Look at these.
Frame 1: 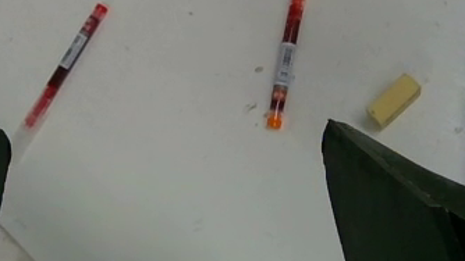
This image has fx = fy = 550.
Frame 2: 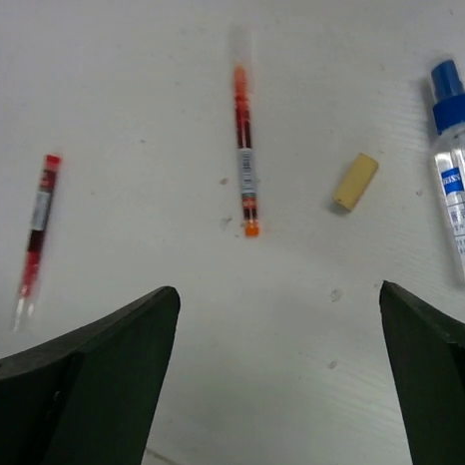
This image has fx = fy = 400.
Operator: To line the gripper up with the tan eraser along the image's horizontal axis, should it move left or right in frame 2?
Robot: right
